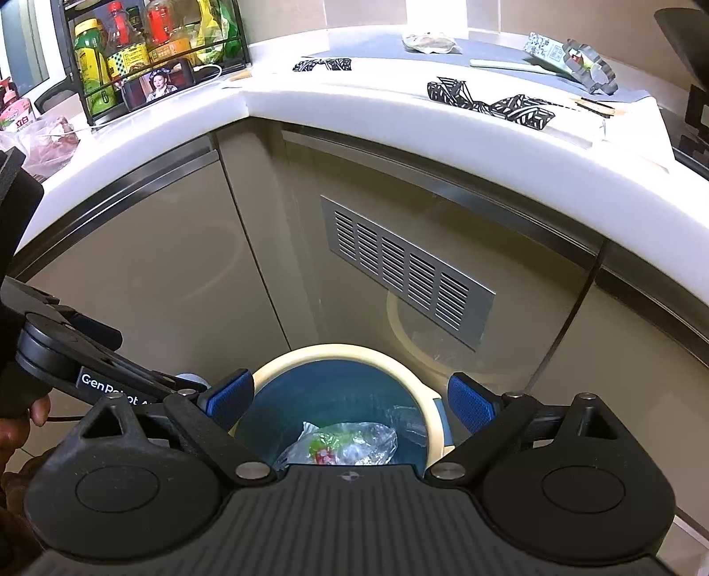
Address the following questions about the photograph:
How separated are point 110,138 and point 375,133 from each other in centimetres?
39.1

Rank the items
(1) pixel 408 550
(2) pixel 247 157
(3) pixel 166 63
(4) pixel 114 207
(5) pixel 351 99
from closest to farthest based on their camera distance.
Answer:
1. (1) pixel 408 550
2. (5) pixel 351 99
3. (4) pixel 114 207
4. (2) pixel 247 157
5. (3) pixel 166 63

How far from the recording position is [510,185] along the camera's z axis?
0.163 m

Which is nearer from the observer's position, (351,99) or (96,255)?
(351,99)

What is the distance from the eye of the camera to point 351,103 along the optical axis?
0.709ft

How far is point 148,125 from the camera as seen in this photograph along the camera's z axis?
0.975 ft

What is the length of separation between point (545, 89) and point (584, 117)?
0.136 metres

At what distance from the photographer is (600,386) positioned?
19.0 centimetres

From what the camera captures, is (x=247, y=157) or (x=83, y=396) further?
(x=247, y=157)

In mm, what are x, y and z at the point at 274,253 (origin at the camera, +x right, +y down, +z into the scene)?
(-125, -67, 503)

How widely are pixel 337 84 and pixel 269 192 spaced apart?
24.1 cm

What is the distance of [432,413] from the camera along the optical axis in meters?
0.392

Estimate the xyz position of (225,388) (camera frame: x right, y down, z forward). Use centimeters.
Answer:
(-4.3, 3.1, 10.2)

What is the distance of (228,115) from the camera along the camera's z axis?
32.9 cm

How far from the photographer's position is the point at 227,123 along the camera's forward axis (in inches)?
13.35

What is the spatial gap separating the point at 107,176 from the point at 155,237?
10.5 centimetres

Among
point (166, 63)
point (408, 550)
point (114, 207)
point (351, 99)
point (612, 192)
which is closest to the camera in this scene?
point (408, 550)

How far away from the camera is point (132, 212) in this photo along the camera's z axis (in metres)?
0.315

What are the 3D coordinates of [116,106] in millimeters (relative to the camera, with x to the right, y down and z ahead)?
(-504, -402, 475)

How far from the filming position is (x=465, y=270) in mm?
259

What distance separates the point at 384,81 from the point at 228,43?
656 mm

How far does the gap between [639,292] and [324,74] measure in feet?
0.942

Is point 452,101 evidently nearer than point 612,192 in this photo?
No
